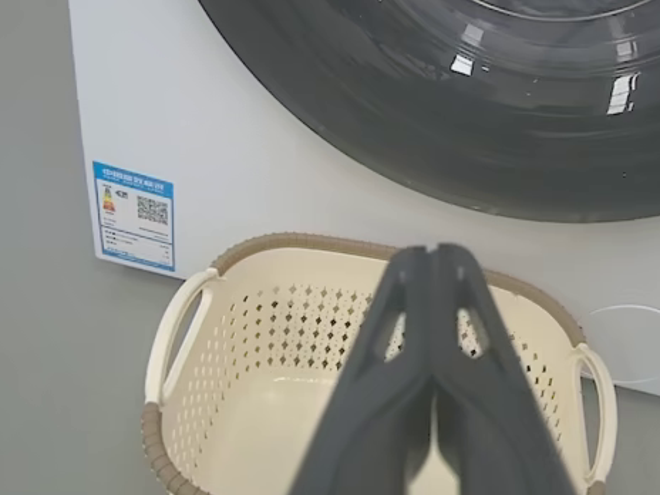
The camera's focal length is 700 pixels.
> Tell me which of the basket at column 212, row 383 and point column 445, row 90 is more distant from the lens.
The more distant is the basket at column 212, row 383.
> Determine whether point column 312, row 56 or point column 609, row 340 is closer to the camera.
Point column 312, row 56 is closer to the camera.
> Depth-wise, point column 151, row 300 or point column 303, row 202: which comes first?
That would be point column 303, row 202.
